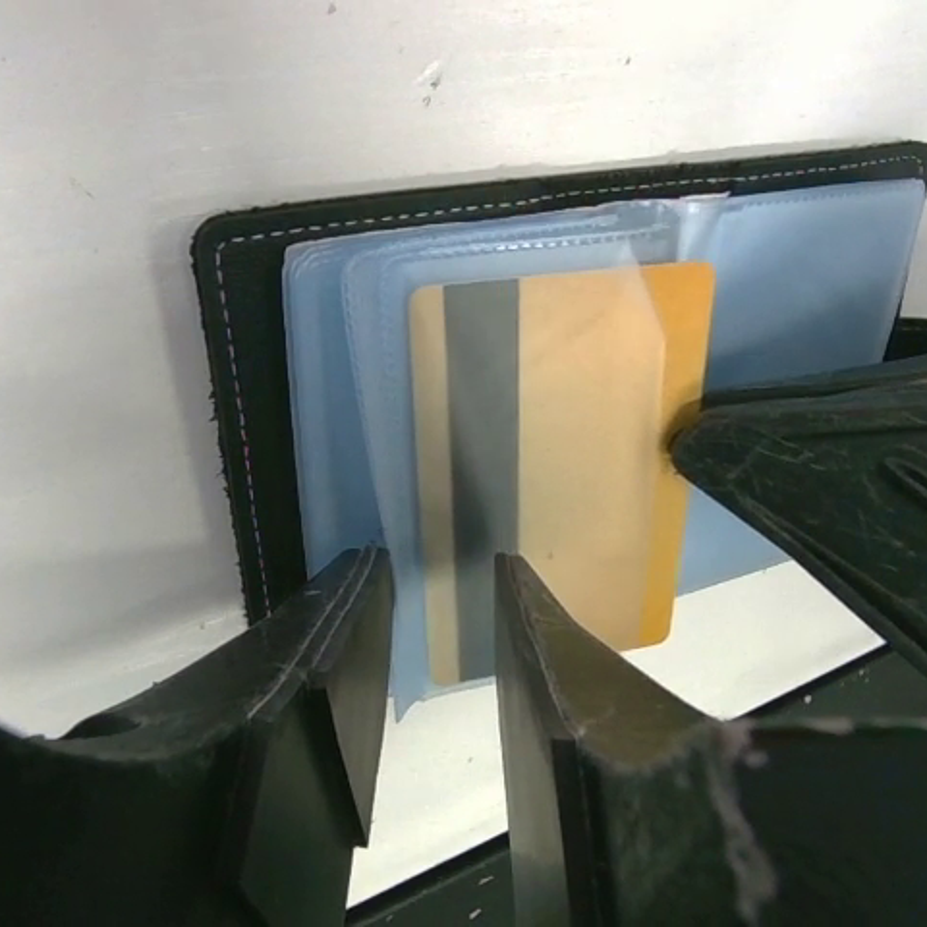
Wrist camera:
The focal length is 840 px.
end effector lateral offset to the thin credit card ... right 2 centimetres
